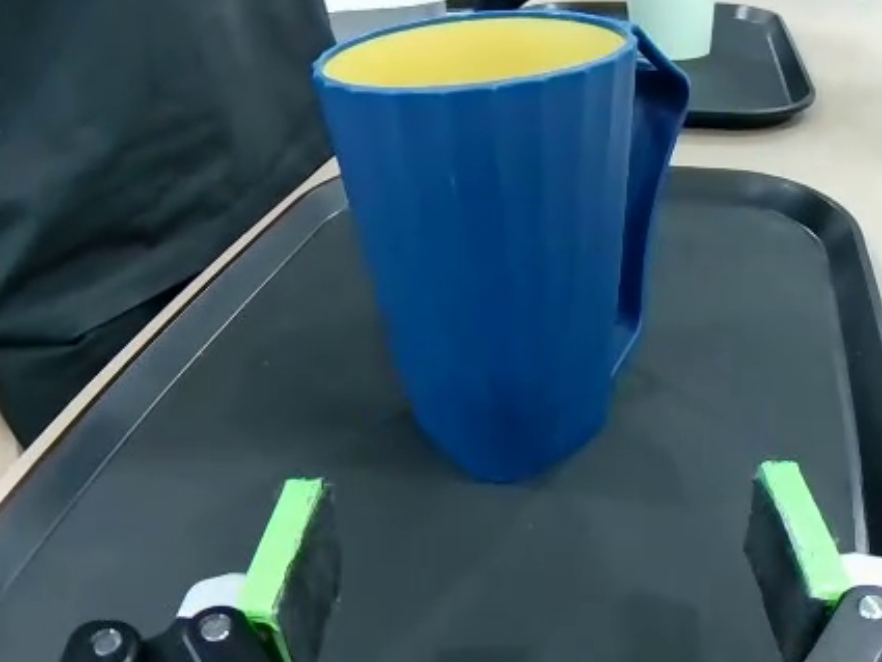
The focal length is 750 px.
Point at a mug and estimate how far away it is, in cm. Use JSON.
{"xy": [501, 241], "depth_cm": 16.9}
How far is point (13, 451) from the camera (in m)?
0.336
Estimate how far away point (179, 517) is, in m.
0.200
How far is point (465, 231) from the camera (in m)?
0.167
